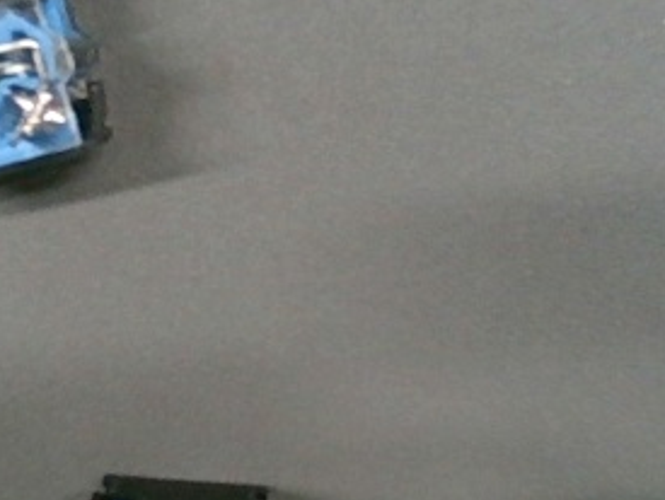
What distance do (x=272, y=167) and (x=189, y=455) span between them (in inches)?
2.26

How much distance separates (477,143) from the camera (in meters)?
0.17

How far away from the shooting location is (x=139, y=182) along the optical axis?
0.17 m

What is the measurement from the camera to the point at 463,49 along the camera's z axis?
169mm

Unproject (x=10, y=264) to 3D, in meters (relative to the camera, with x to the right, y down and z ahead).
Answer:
(-0.060, 0.003, 0.170)

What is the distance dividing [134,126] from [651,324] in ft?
0.33

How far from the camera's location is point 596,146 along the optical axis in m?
0.17

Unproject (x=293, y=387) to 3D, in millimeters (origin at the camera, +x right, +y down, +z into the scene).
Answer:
(-8, 26, 177)

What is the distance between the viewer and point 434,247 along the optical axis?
17.4 cm

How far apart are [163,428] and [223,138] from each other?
5.6cm

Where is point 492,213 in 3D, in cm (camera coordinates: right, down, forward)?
(2.8, -0.6, 17.4)

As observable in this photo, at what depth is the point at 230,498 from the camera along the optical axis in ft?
0.57

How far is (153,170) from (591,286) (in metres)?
0.08

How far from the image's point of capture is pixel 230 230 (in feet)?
0.56

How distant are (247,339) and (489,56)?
67 millimetres

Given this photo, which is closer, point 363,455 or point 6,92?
point 6,92

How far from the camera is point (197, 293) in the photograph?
0.17 meters

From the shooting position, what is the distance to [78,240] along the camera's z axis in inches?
6.68

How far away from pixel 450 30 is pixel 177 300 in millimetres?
69

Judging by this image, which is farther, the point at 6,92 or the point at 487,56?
the point at 487,56

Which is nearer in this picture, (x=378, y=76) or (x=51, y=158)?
(x=51, y=158)
